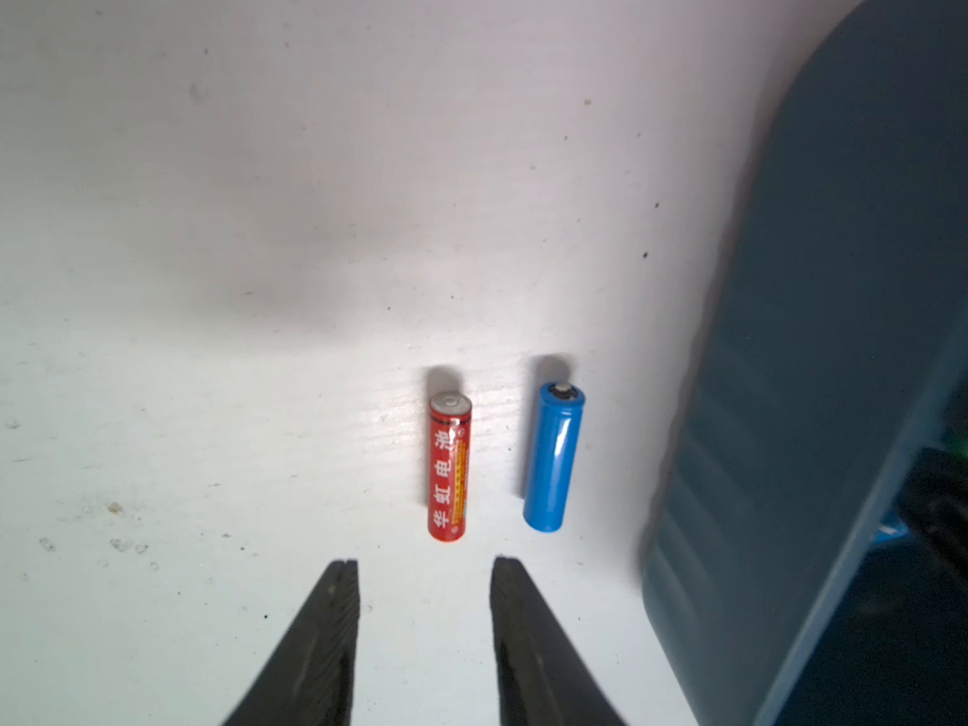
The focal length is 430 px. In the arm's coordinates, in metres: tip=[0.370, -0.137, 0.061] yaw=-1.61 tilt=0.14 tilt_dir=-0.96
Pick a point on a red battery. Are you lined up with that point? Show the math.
Red battery: pixel (450, 403)
Spot straight below the gripper: (413, 439)
Error right in the image ≈ 0.010 m
Error up in the image ≈ 0.016 m
Image right, in the arm's axes = (cos(yaw), sin(yaw)) = (cos(-1.61), sin(-1.61)) = (-0.039, -0.999)
Image up, in the arm's axes = (-sin(yaw), cos(yaw)) = (0.999, -0.039)
Move = error right × image right + error up × image up = 0.010 × (-0.039, -0.999) + 0.016 × (0.999, -0.039) = (0.016, -0.011) m
New position = tip + move = (0.370, -0.137) + (0.016, -0.011) = (0.386, -0.148) m
Length of the move = √(0.016² + (-0.011)²) = 0.019 m
Lined up (within 0.02 m)? 0.019 < 0.02, so yes
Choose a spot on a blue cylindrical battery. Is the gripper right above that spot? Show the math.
Blue cylindrical battery: pixel (561, 401)
Spot straight below the gripper: (413, 439)
Error right in the image ≈ 0.043 m
Error up in the image ≈ 0.018 m
Image right, in the arm's axes = (cos(yaw), sin(yaw)) = (cos(-1.61), sin(-1.61)) = (-0.039, -0.999)
Image up, in the arm's axes = (-sin(yaw), cos(yaw)) = (0.999, -0.039)
Move = error right × image right + error up × image up = 0.043 × (-0.039, -0.999) + 0.018 × (0.999, -0.039) = (0.016, -0.044) m
New position = tip + move = (0.370, -0.137) + (0.016, -0.044) = (0.386, -0.181) m
Length of the move = √(0.016² + (-0.044)²) = 0.047 m
Lined up (within 0.02 m)? 0.047 ≥ 0.02, so no
